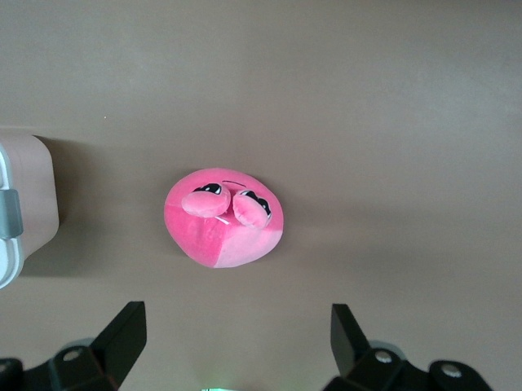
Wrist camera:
[request] A point one quarter of the way from the plush toward the lid lies on which side of the plush, left or right?
[reply] left
[request] To push the lid toward the plush, should I put my hand on the left or right side of the lid, as seen from the camera?
[reply] left
